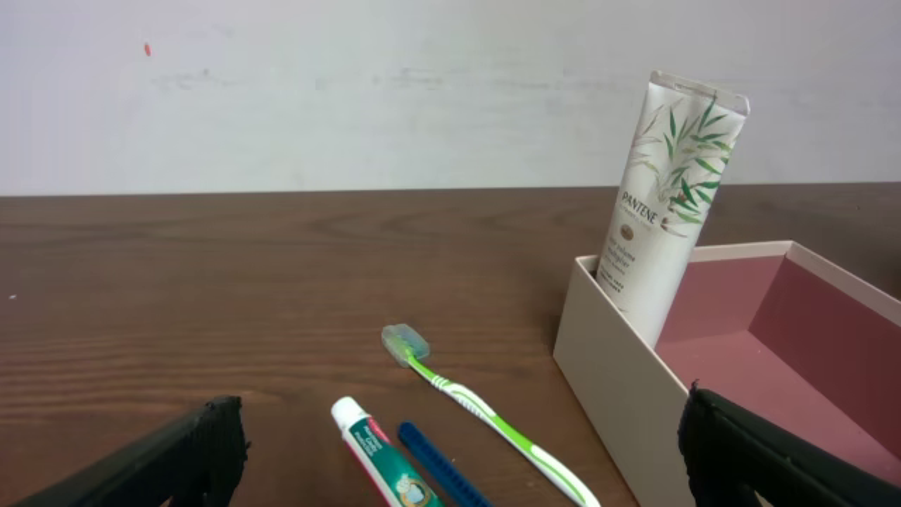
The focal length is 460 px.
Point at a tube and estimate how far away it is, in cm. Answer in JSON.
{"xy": [693, 117], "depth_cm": 22.8}
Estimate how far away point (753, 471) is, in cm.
7.2
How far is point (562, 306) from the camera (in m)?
0.416
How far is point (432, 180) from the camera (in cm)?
62.4
